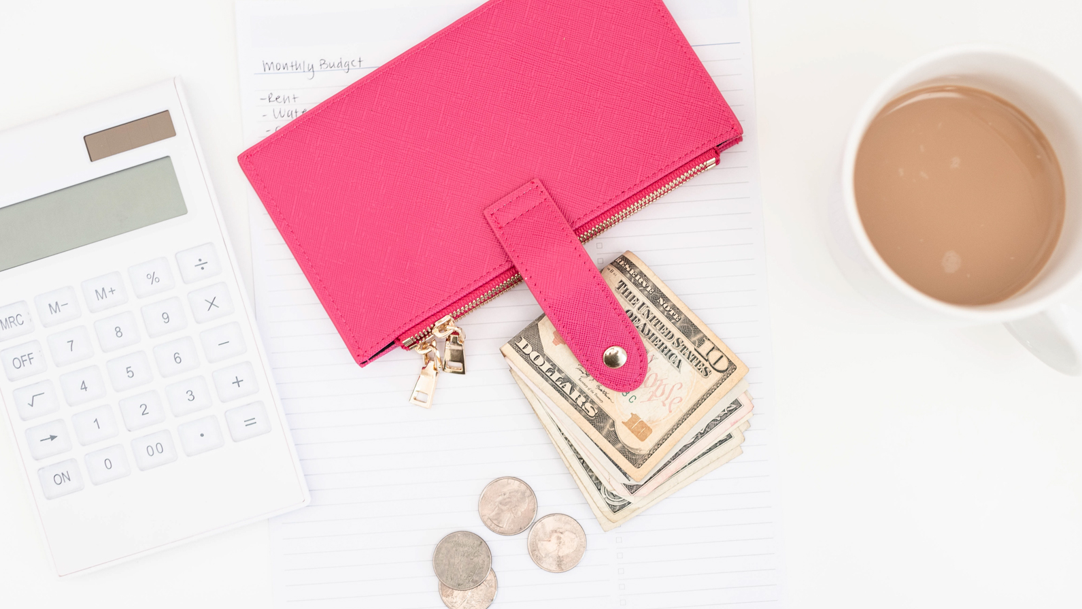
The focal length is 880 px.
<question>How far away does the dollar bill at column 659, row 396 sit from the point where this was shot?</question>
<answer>Somewhere near 35.6 cm.</answer>
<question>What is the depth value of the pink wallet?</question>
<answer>Estimated at 35.6 cm.</answer>
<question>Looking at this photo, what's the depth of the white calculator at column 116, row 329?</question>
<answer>Roughly 36.4 cm from the viewpoint.</answer>
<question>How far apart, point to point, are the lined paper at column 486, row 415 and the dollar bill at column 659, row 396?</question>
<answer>7.6 cm</answer>
